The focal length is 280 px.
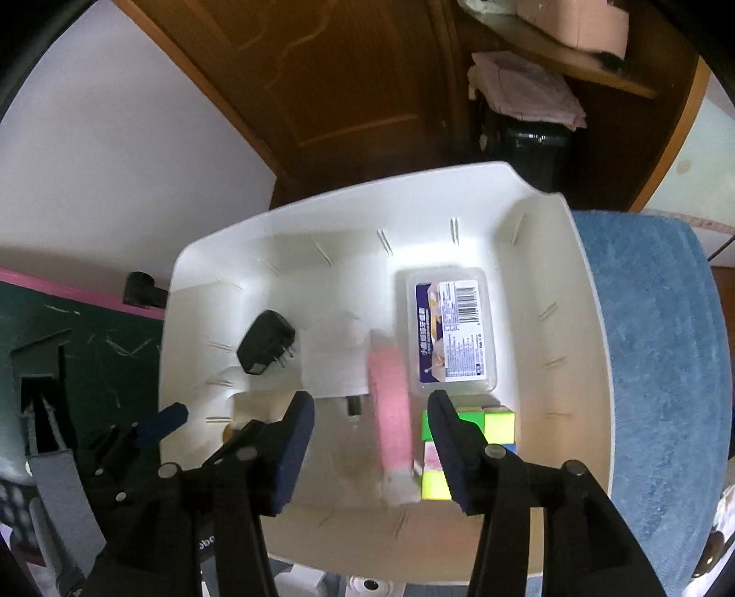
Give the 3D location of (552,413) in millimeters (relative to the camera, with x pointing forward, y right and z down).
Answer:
(164, 128, 63)

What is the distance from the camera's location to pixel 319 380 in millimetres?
206

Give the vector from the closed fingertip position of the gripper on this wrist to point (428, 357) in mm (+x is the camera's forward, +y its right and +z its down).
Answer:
(53, 36, -14)

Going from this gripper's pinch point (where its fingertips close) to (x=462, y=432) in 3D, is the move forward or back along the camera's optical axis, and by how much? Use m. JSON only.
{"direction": "back", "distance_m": 0.039}

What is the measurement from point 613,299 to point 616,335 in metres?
0.031

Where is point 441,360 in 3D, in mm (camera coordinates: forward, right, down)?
(179, 45, 24)

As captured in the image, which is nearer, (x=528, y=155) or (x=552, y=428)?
(x=552, y=428)

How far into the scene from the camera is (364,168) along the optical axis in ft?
3.687

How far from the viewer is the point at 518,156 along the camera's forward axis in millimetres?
620

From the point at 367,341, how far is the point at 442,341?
0.187ft

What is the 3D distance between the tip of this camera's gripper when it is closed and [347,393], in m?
0.072

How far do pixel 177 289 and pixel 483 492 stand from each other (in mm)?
266

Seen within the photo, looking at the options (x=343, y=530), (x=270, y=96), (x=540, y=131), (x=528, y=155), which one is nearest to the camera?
(x=343, y=530)

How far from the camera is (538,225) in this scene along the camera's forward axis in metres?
0.164

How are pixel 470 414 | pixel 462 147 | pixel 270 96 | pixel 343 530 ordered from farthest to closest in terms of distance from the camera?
pixel 462 147, pixel 270 96, pixel 343 530, pixel 470 414

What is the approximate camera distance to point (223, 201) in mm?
861

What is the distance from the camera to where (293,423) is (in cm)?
9.6

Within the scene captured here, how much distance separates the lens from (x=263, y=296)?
275 millimetres

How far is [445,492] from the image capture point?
0.136 meters

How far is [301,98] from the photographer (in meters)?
0.789

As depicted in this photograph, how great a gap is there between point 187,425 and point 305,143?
1.199 metres

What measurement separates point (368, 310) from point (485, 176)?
0.464 feet

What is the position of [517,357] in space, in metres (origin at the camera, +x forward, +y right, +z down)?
(0.195, 0.111, 0.025)

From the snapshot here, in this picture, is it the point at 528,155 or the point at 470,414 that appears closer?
the point at 470,414

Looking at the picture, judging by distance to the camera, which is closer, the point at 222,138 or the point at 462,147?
the point at 222,138

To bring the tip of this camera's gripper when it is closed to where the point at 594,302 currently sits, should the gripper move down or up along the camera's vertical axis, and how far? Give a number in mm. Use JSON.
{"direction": "up", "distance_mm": 48}

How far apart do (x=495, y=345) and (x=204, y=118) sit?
1139 millimetres
